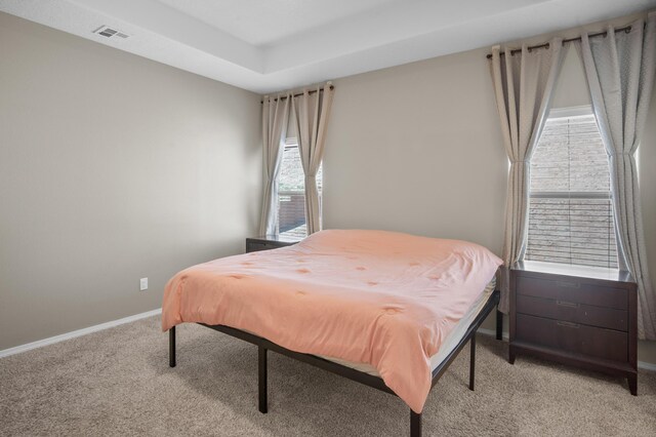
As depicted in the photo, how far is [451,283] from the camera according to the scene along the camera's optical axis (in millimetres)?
2119

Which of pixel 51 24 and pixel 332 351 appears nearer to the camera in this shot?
pixel 332 351

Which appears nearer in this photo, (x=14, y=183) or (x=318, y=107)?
(x=14, y=183)

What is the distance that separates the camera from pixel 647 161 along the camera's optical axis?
8.08 ft

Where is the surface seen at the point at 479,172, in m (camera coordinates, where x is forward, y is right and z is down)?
(3.12, 1.37, -0.41)

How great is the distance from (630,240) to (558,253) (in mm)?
489

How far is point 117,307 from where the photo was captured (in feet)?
10.8

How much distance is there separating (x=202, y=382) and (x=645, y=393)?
9.17 feet

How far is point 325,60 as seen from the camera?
3.42 metres

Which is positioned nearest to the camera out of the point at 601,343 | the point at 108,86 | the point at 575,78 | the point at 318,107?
the point at 601,343

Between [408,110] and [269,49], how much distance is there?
1.70 metres

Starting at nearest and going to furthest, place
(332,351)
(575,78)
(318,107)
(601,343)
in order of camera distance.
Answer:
(332,351)
(601,343)
(575,78)
(318,107)

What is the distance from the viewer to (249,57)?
3717 mm

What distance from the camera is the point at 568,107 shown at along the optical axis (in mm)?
2725

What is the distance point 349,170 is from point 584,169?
2.16 meters

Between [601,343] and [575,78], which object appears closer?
[601,343]

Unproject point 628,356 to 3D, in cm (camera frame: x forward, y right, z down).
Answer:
(219, 191, 88)

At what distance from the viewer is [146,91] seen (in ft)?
11.3

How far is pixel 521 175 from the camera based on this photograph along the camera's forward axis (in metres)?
2.83

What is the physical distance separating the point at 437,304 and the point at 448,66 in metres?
2.49

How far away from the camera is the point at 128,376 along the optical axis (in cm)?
229

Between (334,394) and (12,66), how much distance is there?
3351 millimetres

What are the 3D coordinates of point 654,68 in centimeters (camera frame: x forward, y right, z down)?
(239, 226, -104)
